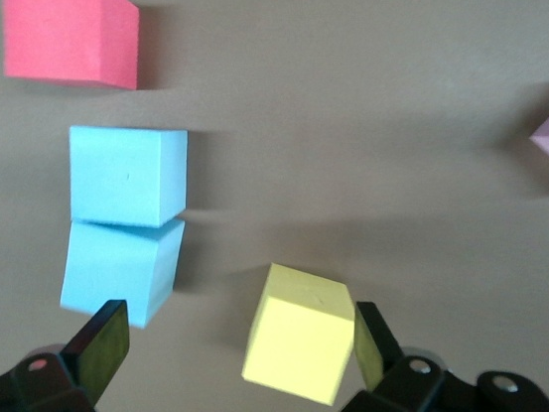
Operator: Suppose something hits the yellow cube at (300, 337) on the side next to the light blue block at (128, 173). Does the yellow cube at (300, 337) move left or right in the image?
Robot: Right.
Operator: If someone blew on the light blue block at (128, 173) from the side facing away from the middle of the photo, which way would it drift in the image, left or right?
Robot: Right.
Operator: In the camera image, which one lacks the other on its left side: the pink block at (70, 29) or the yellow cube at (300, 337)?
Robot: The pink block.
